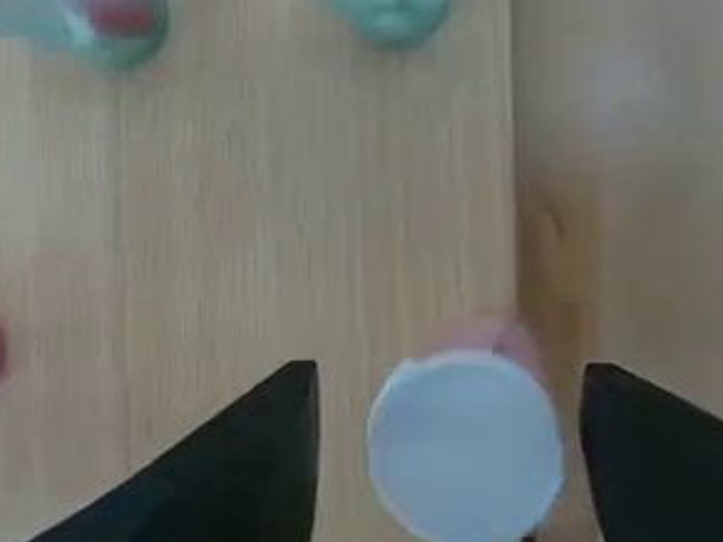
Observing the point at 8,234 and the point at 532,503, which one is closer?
the point at 532,503

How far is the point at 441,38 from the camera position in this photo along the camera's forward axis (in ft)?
0.530

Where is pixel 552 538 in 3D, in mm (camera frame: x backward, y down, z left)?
(-211, 70, -50)

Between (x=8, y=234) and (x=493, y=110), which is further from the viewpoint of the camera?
(x=8, y=234)

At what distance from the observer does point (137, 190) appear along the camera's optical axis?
7.03 inches

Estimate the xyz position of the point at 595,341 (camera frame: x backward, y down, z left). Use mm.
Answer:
(-204, 18, -60)

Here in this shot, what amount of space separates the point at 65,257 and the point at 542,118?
0.120 meters

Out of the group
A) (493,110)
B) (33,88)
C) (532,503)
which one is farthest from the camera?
(33,88)

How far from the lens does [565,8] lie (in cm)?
19.8

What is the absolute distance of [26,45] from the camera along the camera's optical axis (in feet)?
0.595

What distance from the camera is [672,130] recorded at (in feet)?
0.642

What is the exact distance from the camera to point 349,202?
16.9 cm

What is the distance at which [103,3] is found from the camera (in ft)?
0.500

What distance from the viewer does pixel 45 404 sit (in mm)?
188

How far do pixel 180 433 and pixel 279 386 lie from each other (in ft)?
0.307

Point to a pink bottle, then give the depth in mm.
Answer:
[465,451], 106 mm

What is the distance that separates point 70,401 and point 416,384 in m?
0.110

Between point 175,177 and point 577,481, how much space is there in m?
0.127
